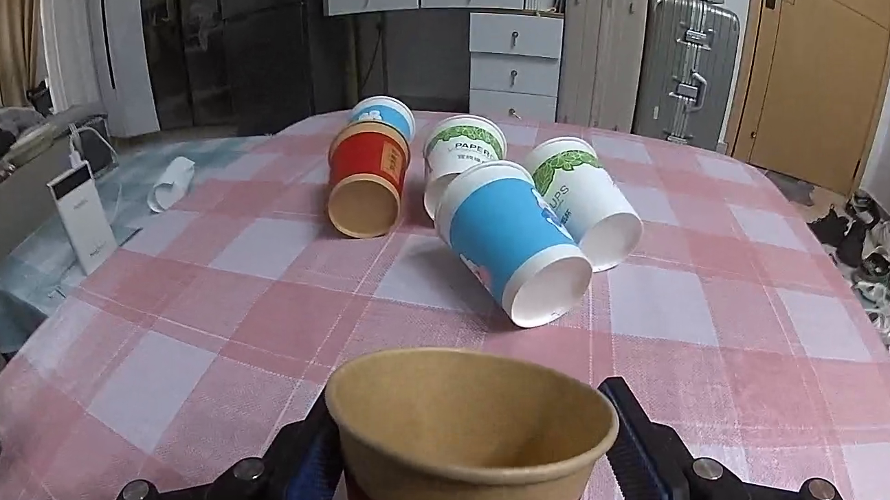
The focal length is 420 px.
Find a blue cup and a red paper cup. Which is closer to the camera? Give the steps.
Blue cup: pixel (495, 220), depth ≈ 22.9 cm
Red paper cup: pixel (472, 456), depth ≈ 11.7 cm
Compare the depths: 11.7 < 22.9
Answer: red paper cup
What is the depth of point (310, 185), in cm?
39.1
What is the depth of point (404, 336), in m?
0.23
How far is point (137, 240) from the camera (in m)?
0.32
